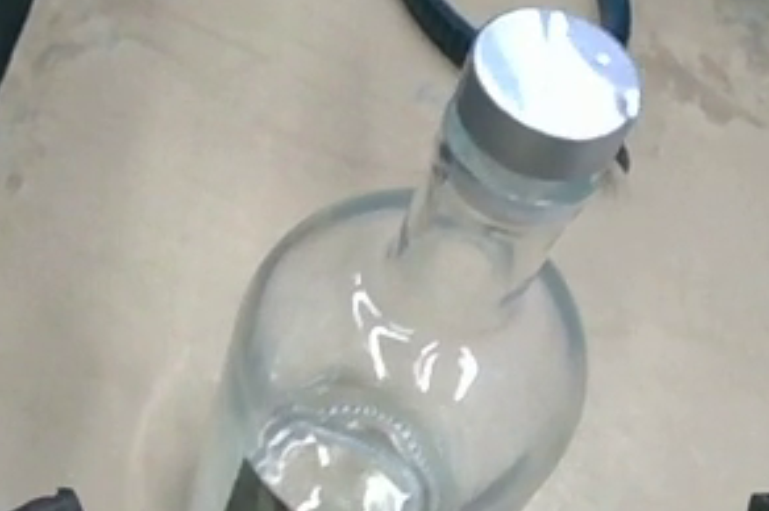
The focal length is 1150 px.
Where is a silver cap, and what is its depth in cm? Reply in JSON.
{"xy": [549, 82], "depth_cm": 20.8}
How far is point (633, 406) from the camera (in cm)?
46.4
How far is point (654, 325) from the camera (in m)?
0.491
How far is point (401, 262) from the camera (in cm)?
25.1
